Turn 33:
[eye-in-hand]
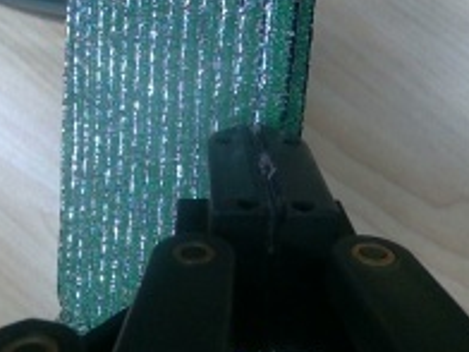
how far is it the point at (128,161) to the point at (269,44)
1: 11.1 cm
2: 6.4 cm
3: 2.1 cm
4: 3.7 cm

2

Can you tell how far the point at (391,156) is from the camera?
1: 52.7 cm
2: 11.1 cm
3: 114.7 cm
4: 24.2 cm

4

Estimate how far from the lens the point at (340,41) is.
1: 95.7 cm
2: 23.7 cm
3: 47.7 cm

2

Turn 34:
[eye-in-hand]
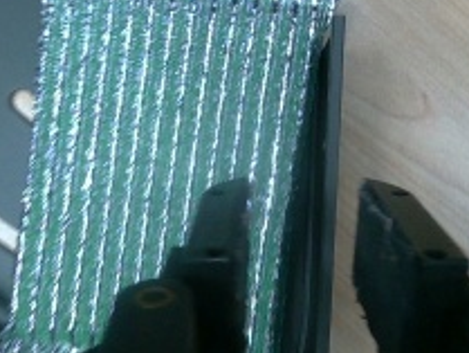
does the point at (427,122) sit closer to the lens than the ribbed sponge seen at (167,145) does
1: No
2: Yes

1

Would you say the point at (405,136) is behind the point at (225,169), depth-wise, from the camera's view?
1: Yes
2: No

1

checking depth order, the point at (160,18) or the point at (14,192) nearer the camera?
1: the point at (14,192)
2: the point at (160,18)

2

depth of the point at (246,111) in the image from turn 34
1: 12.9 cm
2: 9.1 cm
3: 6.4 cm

1

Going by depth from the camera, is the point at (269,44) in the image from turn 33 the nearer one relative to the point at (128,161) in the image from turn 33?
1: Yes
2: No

1

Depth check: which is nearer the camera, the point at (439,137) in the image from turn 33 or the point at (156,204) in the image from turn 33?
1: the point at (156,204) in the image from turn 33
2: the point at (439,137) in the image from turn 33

1

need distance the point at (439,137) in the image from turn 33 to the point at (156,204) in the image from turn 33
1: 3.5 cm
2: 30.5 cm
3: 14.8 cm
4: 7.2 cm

3

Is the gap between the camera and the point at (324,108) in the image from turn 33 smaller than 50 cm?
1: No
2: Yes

2

